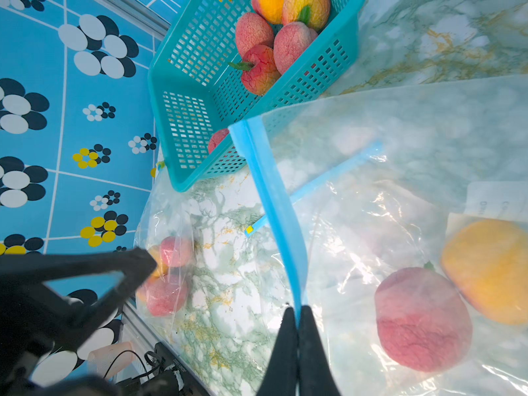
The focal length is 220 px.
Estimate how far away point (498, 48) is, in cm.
22.2
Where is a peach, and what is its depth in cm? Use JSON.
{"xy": [253, 30], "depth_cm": 33.9}
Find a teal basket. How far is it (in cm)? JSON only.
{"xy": [200, 96], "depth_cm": 47.4}
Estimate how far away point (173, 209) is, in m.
0.519
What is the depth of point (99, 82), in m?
0.527
